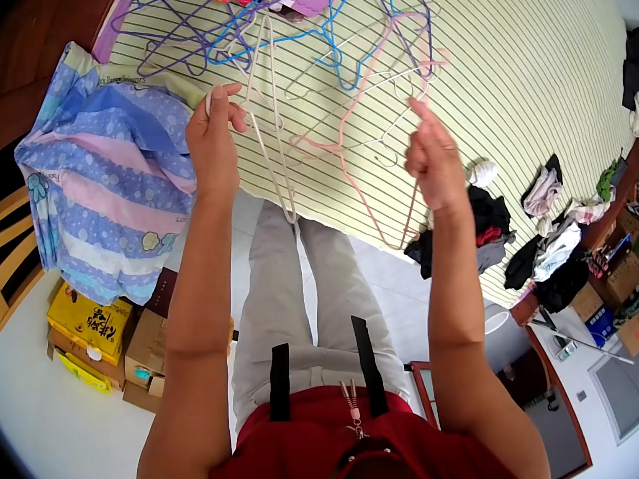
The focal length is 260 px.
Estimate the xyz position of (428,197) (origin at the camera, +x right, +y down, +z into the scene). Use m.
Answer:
(0.147, -0.056, 0.322)

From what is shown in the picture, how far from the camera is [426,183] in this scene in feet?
1.021

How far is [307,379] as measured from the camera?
1.276 ft

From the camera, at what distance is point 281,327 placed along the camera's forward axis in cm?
51.3

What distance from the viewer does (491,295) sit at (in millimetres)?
1059

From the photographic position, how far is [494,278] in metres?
0.978

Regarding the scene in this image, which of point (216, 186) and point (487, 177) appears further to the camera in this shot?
point (487, 177)

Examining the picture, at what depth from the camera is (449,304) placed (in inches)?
12.16

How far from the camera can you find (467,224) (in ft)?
0.966

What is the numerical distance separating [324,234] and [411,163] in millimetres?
494

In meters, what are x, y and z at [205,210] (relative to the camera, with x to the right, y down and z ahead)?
(-0.125, -0.030, 0.260)

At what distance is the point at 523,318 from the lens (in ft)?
3.474

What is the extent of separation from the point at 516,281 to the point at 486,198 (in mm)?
613

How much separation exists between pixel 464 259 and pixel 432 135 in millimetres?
166

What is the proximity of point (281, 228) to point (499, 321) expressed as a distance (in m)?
2.069

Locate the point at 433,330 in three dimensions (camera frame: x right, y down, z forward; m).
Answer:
(0.168, 0.139, 0.341)

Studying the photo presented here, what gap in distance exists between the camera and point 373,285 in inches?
56.22

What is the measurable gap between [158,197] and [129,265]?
0.659ft

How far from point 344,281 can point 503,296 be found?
39.65 inches

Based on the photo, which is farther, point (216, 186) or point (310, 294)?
point (310, 294)
